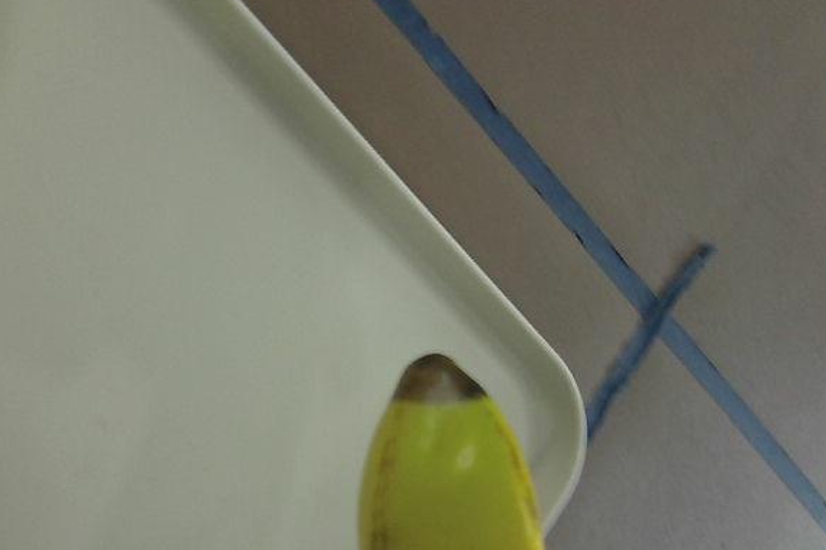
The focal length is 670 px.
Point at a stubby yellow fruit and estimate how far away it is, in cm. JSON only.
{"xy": [448, 522], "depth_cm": 12.4}
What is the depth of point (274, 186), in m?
0.198
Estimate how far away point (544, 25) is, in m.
0.234
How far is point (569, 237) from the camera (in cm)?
24.3
